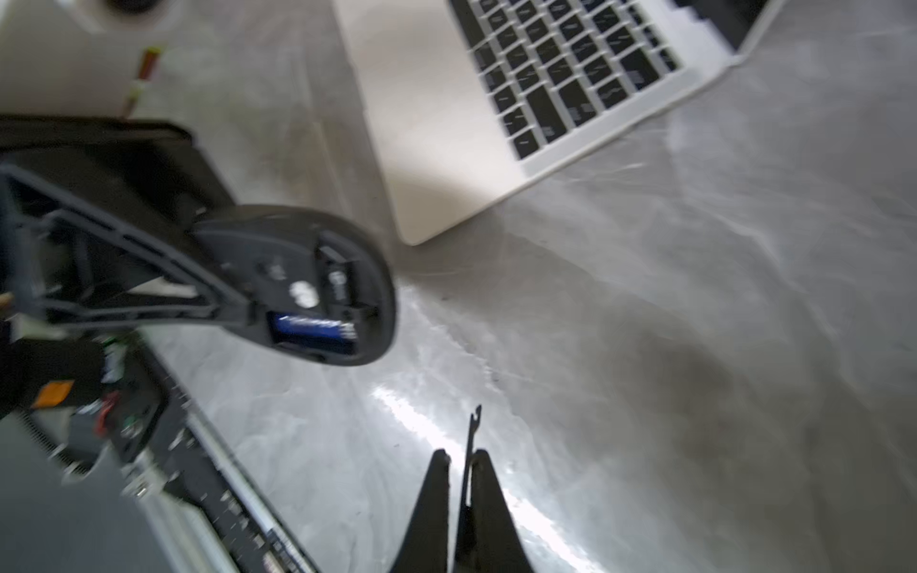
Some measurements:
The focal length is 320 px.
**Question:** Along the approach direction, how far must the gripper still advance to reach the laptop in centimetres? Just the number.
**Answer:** 19.7

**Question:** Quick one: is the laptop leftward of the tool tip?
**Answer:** No.

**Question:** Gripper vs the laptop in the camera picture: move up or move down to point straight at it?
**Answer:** up

